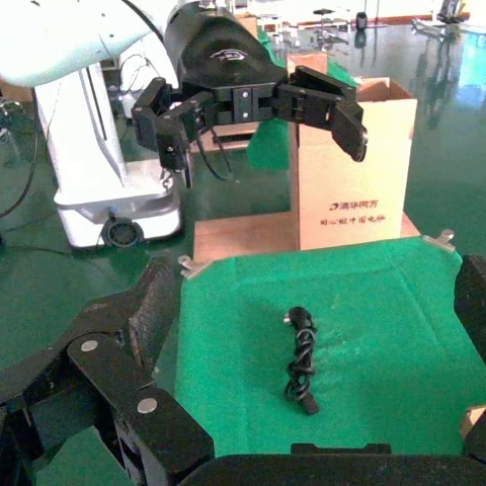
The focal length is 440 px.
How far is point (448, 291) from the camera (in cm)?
85.9
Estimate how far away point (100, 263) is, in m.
2.24
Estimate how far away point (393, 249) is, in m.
0.98
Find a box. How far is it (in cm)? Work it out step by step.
Location: (347, 196)
Endpoints: (291, 164), (408, 164)
Apparent span = 408 - 291 = 117 px
Physical span ≈ 41.5 cm
Depth = focal length × physical span / apparent span = 440 × 41.5 / 117 = 156.1 cm
